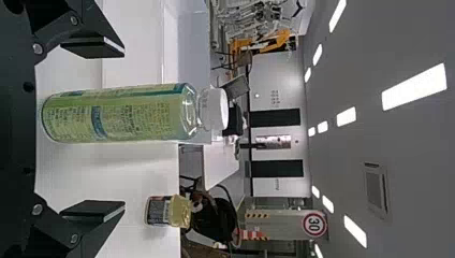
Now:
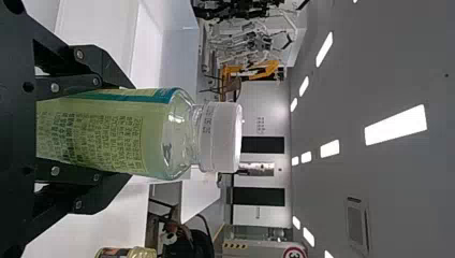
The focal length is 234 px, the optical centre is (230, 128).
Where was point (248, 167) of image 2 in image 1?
[265, 141]
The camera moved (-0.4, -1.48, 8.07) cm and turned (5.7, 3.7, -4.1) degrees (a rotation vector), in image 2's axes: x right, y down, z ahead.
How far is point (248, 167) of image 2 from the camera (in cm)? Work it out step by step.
In image 1: (265, 141)
Lens distortion: small
Corrected for the turn = (265, 141) rotated by (-5.7, -3.7, 4.1) degrees = (248, 166)
Parallax in y = 166 − 167 = -1 px, too small to triangulate
Estimated depth ≈ 701.9 cm
